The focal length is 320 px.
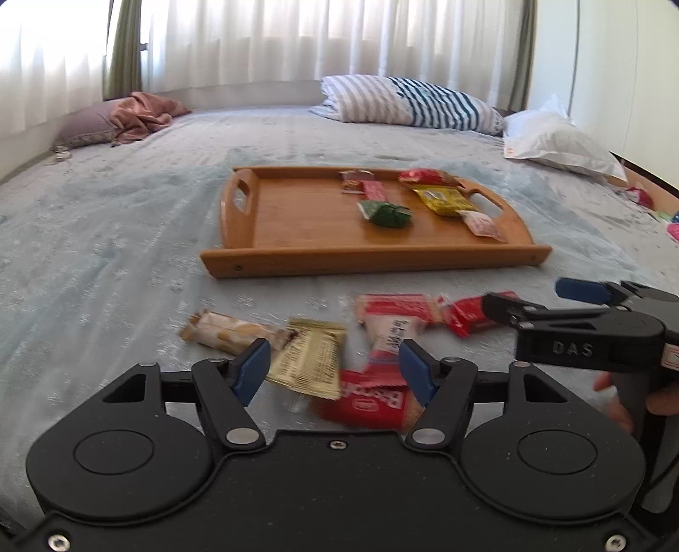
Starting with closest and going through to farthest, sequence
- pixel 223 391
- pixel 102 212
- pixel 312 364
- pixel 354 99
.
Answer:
pixel 223 391, pixel 312 364, pixel 102 212, pixel 354 99

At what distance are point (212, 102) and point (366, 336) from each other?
1711mm

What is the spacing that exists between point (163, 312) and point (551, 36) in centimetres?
207.5

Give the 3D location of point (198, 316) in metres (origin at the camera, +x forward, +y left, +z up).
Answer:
(0.208, 0.099, -0.035)

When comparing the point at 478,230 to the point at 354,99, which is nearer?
the point at 478,230

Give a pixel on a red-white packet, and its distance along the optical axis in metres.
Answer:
[374, 399], 0.163 metres

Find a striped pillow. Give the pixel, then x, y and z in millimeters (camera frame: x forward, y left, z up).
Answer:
(408, 102), at (1207, -299, 705)

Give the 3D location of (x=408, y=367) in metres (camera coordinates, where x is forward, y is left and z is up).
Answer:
(0.118, -0.028, -0.039)

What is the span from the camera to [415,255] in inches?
11.29

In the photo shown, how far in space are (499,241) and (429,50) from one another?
5.444ft

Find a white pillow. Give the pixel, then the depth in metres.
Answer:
[556,142], 0.861 metres

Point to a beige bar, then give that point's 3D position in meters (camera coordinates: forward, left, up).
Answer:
[225,333], at (0.195, 0.073, -0.043)

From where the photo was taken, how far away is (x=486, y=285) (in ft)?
0.94

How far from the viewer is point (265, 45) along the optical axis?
1334 mm

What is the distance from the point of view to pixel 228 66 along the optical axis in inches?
53.50

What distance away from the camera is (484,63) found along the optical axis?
1.49 m

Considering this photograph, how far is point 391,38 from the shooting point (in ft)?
4.52

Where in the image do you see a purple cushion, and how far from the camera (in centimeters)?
(91, 125), 82.9 centimeters

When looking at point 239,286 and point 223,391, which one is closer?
point 223,391

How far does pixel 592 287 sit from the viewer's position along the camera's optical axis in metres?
0.20

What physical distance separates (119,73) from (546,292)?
1.80m

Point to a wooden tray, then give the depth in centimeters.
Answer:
(297, 221), 35.1 centimeters

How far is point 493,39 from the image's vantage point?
1.40 metres
